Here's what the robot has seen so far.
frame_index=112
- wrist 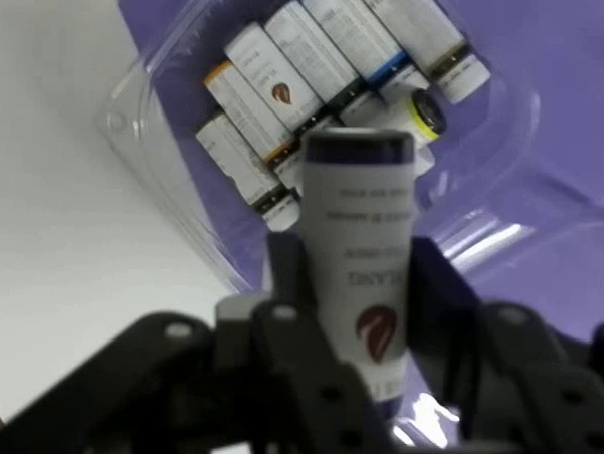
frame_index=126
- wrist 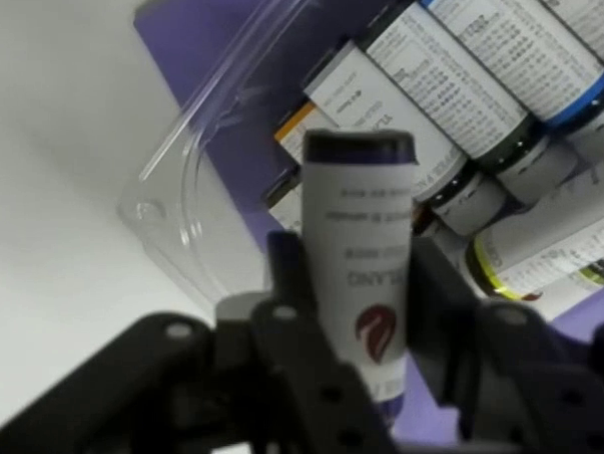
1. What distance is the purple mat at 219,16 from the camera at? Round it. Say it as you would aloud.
twenty-eight centimetres
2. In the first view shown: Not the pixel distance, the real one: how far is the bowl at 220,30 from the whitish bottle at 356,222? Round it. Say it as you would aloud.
twenty-seven centimetres
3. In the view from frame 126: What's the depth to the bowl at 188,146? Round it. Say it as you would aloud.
thirty-one centimetres
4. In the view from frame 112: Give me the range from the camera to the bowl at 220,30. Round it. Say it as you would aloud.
forty centimetres
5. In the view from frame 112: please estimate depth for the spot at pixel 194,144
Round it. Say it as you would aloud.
forty-three centimetres
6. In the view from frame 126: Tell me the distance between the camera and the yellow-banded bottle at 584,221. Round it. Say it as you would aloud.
twenty-two centimetres
